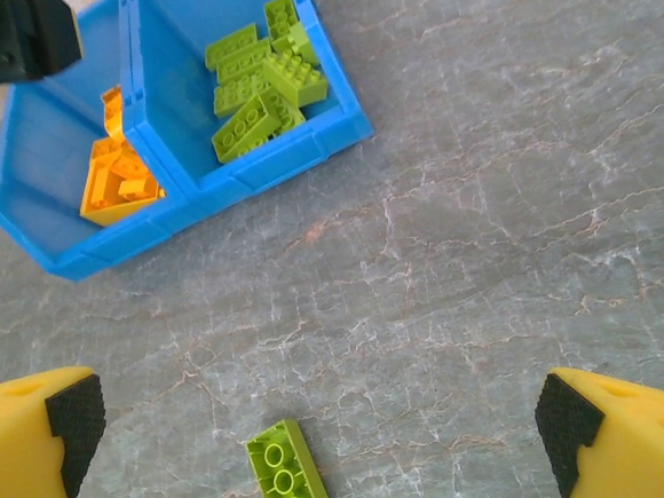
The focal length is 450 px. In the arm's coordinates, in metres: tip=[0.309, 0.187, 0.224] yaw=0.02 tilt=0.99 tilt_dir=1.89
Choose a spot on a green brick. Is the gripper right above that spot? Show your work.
Green brick: pixel (282, 460)
Going straight down, the gripper lands at: (467, 425)
Gap right in the image ≈ -0.111 m
Gap up in the image ≈ -0.019 m
Image right, in the arm's axes = (cos(yaw), sin(yaw)) = (cos(0.02), sin(0.02)) = (1.000, 0.020)
Image up, in the arm's axes = (-sin(yaw), cos(yaw)) = (-0.020, 1.000)
Move = gap right × image right + gap up × image up = -0.111 × (1.000, 0.020) + (-0.019) × (-0.020, 1.000) = (-0.111, -0.021) m
Goal = tip + move = (0.309, 0.187) + (-0.111, -0.021) = (0.198, 0.166) m
Distance to move = √((-0.111)² + (-0.021)²) = 0.113 m
Lined up (within 0.02 m)? 0.113 ≥ 0.02, so no
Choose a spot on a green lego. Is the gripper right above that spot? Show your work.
Green lego: pixel (302, 85)
Going straight down, the gripper lands at: (467, 425)
Gap right in the image ≈ -0.094 m
Gap up in the image ≈ 0.271 m
Image right, in the arm's axes = (cos(yaw), sin(yaw)) = (cos(0.02), sin(0.02)) = (1.000, 0.020)
Image up, in the arm's axes = (-sin(yaw), cos(yaw)) = (-0.020, 1.000)
Move = gap right × image right + gap up × image up = -0.094 × (1.000, 0.020) + 0.271 × (-0.020, 1.000) = (-0.099, 0.269) m
Goal = tip + move = (0.309, 0.187) + (-0.099, 0.269) = (0.210, 0.456) m
Distance to move = √((-0.099)² + 0.269²) = 0.287 m
Lined up (within 0.02 m)? 0.287 ≥ 0.02, so no
